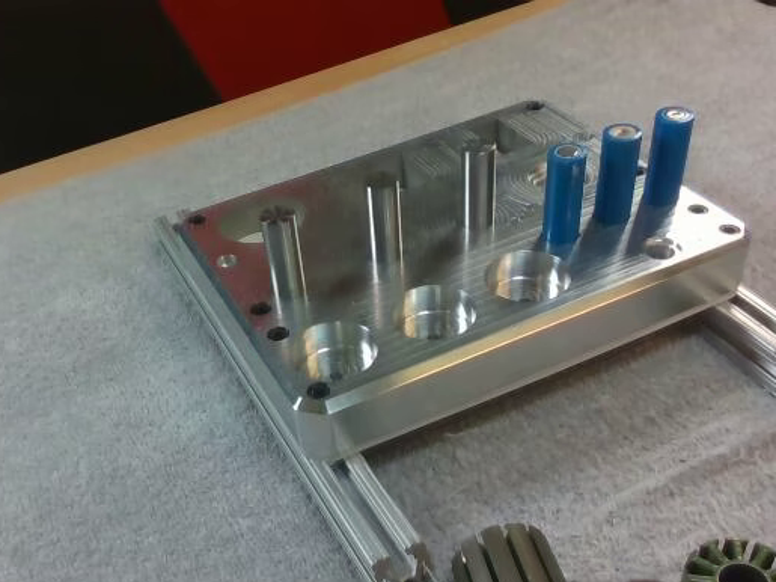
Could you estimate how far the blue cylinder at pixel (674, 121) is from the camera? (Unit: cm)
43.8
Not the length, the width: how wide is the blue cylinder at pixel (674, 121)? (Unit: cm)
1.7
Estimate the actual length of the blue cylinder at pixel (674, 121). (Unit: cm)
5.1
